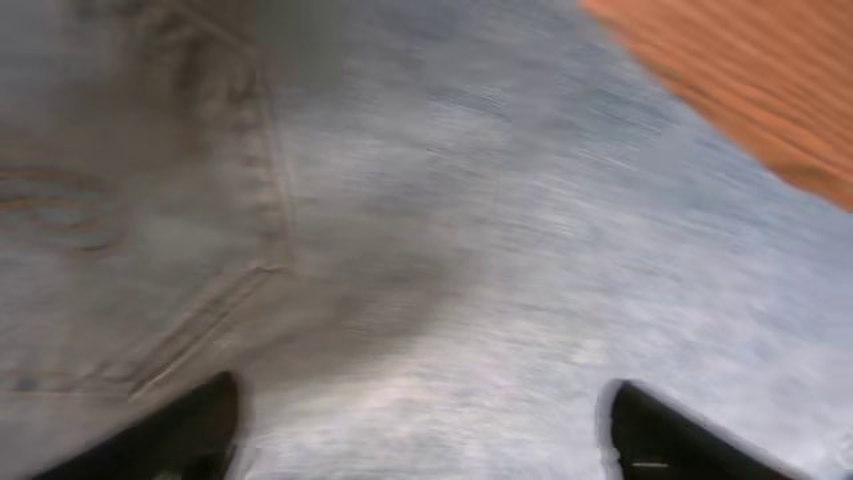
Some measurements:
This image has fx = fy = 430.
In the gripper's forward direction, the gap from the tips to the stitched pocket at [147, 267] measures 4 cm.
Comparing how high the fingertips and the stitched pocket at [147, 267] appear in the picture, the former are lower.
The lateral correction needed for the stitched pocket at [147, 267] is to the left.
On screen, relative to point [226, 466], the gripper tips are higher.
